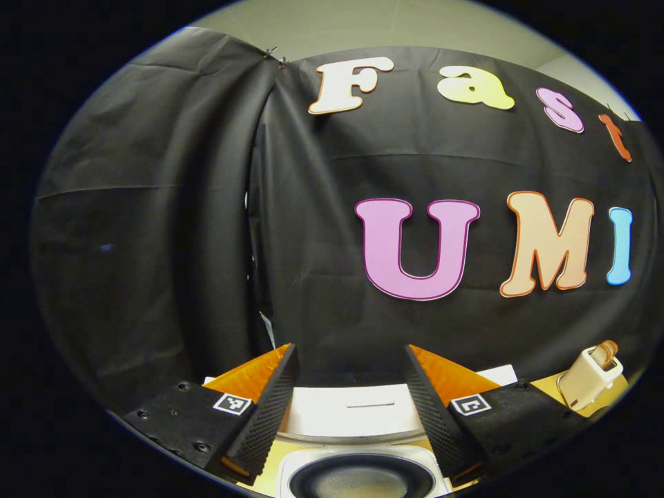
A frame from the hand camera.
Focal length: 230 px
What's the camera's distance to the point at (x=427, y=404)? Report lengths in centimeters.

Approx. 7.3 centimeters.

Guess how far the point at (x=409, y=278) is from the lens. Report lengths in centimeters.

Approx. 51.1 centimeters.

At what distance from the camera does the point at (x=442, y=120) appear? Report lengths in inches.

Approx. 16.8 inches.

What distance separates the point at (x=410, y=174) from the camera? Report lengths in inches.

Approx. 19.3 inches.

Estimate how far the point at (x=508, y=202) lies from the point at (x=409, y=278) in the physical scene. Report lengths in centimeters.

Approx. 32.9 centimeters.

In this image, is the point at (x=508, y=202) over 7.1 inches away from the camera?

Yes.

